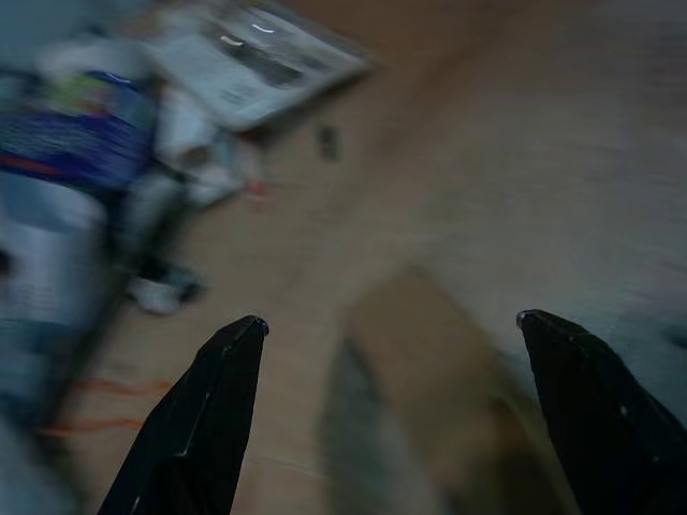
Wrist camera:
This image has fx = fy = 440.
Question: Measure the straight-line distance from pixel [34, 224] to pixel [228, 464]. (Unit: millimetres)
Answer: 181mm

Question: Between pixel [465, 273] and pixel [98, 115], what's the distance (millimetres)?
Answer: 218mm

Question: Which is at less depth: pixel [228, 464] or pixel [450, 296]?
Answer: Pixel [228, 464]

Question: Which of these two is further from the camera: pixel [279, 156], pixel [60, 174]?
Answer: Pixel [279, 156]

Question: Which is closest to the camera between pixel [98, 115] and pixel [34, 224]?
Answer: Pixel [34, 224]

